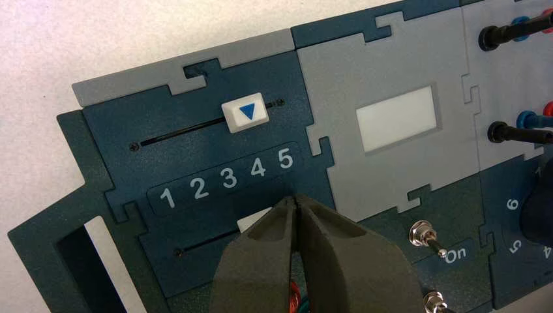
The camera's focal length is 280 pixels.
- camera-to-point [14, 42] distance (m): 0.177
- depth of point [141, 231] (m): 0.133
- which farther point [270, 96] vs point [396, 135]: point [396, 135]
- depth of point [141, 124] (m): 0.125
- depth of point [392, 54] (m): 0.149
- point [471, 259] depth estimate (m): 0.188
